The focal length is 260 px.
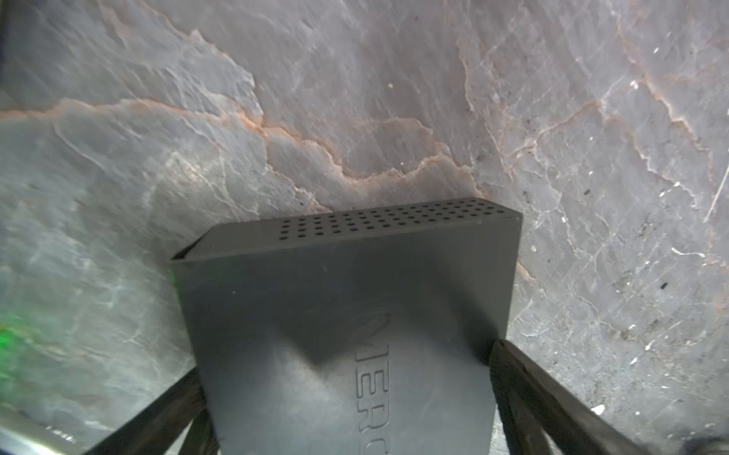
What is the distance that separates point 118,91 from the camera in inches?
2.68

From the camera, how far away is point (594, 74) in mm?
97

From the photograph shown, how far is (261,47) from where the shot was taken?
0.072 m

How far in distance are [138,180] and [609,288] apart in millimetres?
204

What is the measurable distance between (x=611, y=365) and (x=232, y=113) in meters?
0.225

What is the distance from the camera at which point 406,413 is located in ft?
0.290

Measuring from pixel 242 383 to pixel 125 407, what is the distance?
60 millimetres

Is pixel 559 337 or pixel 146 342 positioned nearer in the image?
pixel 146 342

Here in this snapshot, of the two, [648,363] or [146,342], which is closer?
[146,342]

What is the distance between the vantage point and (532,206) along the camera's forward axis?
0.350ft

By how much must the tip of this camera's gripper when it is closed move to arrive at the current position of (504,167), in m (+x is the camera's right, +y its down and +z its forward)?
(0.055, -0.068, 0.005)

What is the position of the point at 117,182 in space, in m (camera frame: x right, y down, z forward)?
(-0.071, -0.009, 0.074)

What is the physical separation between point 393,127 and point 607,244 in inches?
4.72

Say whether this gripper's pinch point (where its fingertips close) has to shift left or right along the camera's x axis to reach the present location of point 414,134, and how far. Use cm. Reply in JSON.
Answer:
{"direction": "right", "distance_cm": 1.8}

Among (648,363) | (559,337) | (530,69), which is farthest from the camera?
(648,363)

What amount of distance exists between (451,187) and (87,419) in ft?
0.498

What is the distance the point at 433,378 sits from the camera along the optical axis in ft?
0.286

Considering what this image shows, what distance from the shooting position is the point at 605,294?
13.1 centimetres

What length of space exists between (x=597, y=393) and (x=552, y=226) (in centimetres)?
11.9

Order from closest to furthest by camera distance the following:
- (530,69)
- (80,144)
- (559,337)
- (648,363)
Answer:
(80,144) → (530,69) → (559,337) → (648,363)

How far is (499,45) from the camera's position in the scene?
8.6 cm

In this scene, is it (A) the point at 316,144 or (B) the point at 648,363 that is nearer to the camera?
(A) the point at 316,144

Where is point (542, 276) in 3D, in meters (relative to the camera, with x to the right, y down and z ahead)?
(0.083, 0.026, 0.119)

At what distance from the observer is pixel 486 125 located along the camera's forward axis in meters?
0.093

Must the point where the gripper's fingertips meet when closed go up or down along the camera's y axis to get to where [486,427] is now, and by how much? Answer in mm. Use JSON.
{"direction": "down", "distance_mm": 28}

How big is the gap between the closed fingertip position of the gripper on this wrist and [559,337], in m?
0.110

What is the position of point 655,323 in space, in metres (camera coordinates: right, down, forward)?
(0.168, 0.059, 0.147)
